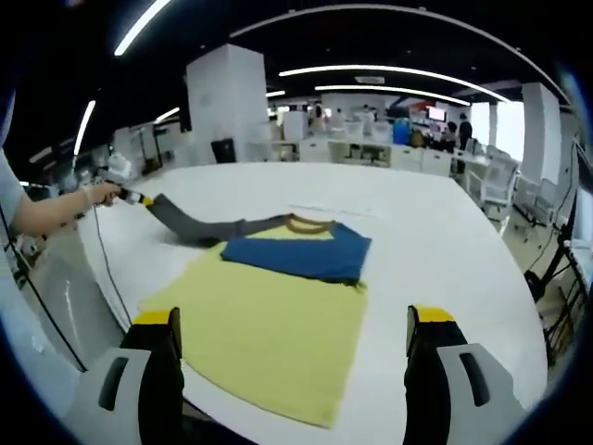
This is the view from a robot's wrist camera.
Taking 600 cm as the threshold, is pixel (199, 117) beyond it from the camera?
No.
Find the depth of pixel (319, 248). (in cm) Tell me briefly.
42.2 cm, roughly.
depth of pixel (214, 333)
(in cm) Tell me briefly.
25.5 cm or so.
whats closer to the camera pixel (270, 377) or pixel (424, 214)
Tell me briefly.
The nearer one is pixel (270, 377).
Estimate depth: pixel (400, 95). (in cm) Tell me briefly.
About 513.1 cm.
